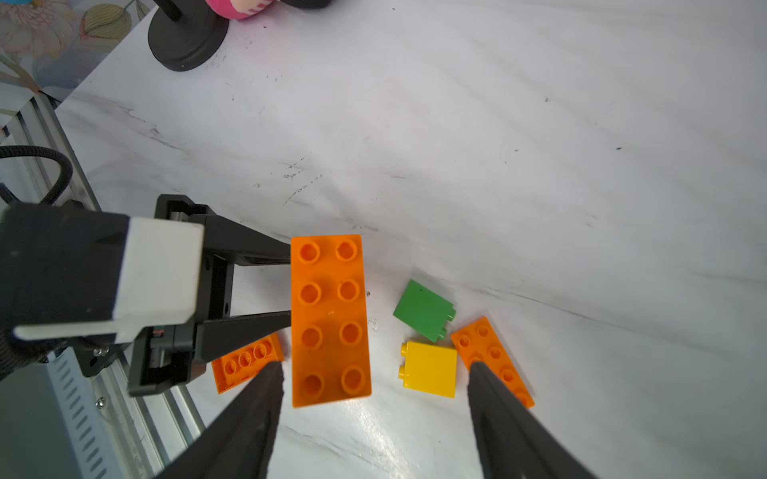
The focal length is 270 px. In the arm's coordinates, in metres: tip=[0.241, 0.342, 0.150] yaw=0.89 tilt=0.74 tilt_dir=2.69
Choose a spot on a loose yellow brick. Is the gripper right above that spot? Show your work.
Loose yellow brick: at (429, 369)
Going straight down, the gripper lands at: (409, 337)
Offset right in the picture: about 0.017 m
Offset up in the picture: about -0.019 m
Picture right, in the arm's axes = (cos(yaw), sin(yaw)) = (cos(0.89), sin(0.89)) = (0.629, 0.777)
Picture up, in the arm's axes = (-sin(yaw), cos(yaw)) = (-0.777, 0.629)
Move = offset right * picture right + offset up * picture up = 0.017 * (0.629, 0.777) + (-0.019) * (-0.777, 0.629) = (0.025, 0.001) m
Target = tip + move = (0.241, 0.342) + (0.025, 0.001) = (0.266, 0.343) m
Length of the move = sqrt(0.025^2 + 0.001^2) = 0.025 m
Lined up (within 0.02 m)? 0.025 >= 0.02, so no
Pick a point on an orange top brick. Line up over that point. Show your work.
Orange top brick: at (329, 319)
Going straight down, the gripper lands at: (409, 337)
Offset right in the picture: about -0.020 m
Offset up in the picture: about 0.020 m
Picture right, in the arm's axes = (cos(yaw), sin(yaw)) = (cos(0.89), sin(0.89)) = (0.629, 0.777)
Picture up, in the arm's axes = (-sin(yaw), cos(yaw)) = (-0.777, 0.629)
Move = offset right * picture right + offset up * picture up = -0.020 * (0.629, 0.777) + 0.020 * (-0.777, 0.629) = (-0.028, -0.003) m
Target = tip + move = (0.241, 0.342) + (-0.028, -0.003) = (0.213, 0.339) m
Length of the move = sqrt((-0.028)^2 + (-0.003)^2) = 0.028 m
Lined up already (within 0.02 m)? 0.028 >= 0.02, so no
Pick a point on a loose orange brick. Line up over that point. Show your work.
Loose orange brick: at (485, 344)
Going straight down, the gripper lands at: (409, 337)
Offset right in the picture: about 0.060 m
Offset up in the picture: about -0.002 m
Picture right, in the arm's axes = (cos(yaw), sin(yaw)) = (cos(0.89), sin(0.89)) = (0.629, 0.777)
Picture up, in the arm's axes = (-sin(yaw), cos(yaw)) = (-0.777, 0.629)
Move = offset right * picture right + offset up * picture up = 0.060 * (0.629, 0.777) + (-0.002) * (-0.777, 0.629) = (0.039, 0.045) m
Target = tip + move = (0.241, 0.342) + (0.039, 0.045) = (0.280, 0.387) m
Length of the move = sqrt(0.039^2 + 0.045^2) = 0.060 m
Lined up already (within 0.02 m)? 0.060 >= 0.02, so no
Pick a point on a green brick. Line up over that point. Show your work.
Green brick: at (423, 308)
Going straight down, the gripper lands at: (409, 337)
Offset right in the picture: about 0.014 m
Offset up in the picture: about 0.023 m
Picture right, in the arm's axes = (cos(yaw), sin(yaw)) = (cos(0.89), sin(0.89)) = (0.629, 0.777)
Picture up, in the arm's axes = (-sin(yaw), cos(yaw)) = (-0.777, 0.629)
Move = offset right * picture right + offset up * picture up = 0.014 * (0.629, 0.777) + 0.023 * (-0.777, 0.629) = (-0.009, 0.025) m
Target = tip + move = (0.241, 0.342) + (-0.009, 0.025) = (0.232, 0.367) m
Length of the move = sqrt((-0.009)^2 + 0.025^2) = 0.027 m
Lined up already (within 0.02 m)? 0.027 >= 0.02, so no
